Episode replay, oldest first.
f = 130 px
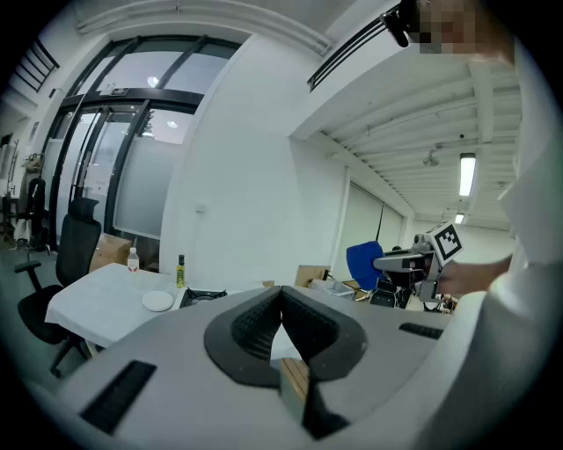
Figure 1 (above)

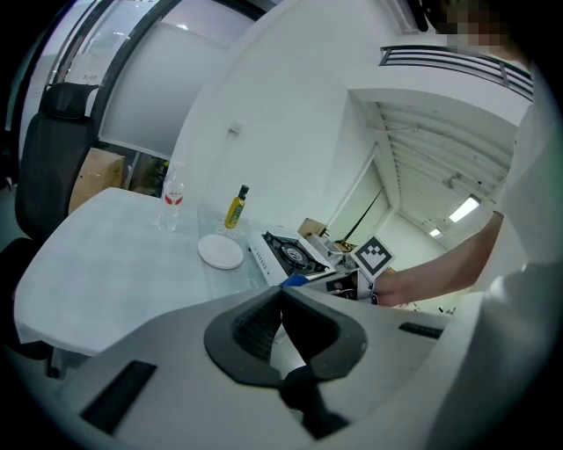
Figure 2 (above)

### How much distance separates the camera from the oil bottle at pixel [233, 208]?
approximately 1.8 ft

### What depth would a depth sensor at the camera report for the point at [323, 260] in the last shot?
approximately 2.0 ft

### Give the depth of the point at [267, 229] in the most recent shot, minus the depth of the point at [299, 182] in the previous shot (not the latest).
-3.0 ft

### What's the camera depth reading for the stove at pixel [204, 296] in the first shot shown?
approximately 1.8 ft

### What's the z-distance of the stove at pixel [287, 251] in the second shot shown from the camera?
approximately 1.6 ft

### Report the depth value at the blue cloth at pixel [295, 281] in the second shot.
approximately 0.9 ft

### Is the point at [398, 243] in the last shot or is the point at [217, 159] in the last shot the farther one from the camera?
the point at [398, 243] in the last shot

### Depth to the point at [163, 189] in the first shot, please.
approximately 4.3 ft

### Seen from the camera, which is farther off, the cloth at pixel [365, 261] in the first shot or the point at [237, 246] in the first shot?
the point at [237, 246] in the first shot

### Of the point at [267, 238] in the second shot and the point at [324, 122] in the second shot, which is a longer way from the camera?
the point at [324, 122] in the second shot

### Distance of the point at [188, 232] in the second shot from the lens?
approximately 1.4 ft

